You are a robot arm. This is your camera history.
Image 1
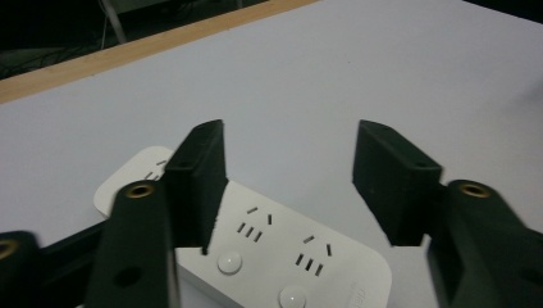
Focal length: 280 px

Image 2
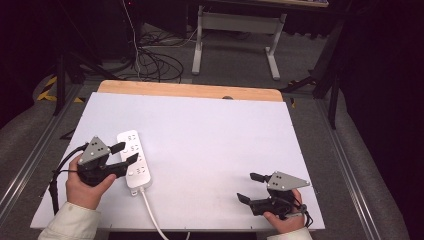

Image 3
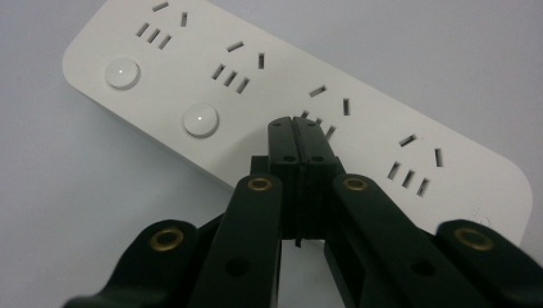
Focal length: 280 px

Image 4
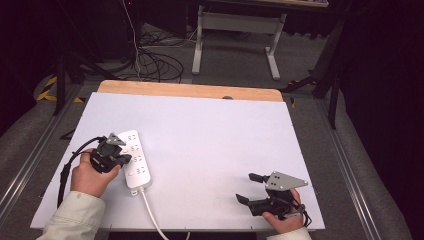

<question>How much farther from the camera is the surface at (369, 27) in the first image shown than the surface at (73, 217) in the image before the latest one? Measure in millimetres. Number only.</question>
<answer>303</answer>
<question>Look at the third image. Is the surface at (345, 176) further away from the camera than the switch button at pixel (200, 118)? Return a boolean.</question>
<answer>false</answer>
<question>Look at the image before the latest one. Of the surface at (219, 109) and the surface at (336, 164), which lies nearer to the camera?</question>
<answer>surface at (336, 164)</answer>
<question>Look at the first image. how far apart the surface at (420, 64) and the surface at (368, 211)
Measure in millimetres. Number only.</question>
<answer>249</answer>
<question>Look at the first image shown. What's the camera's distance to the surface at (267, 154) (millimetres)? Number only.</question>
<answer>264</answer>
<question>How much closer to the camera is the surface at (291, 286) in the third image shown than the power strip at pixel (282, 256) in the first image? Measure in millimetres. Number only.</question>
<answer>41</answer>
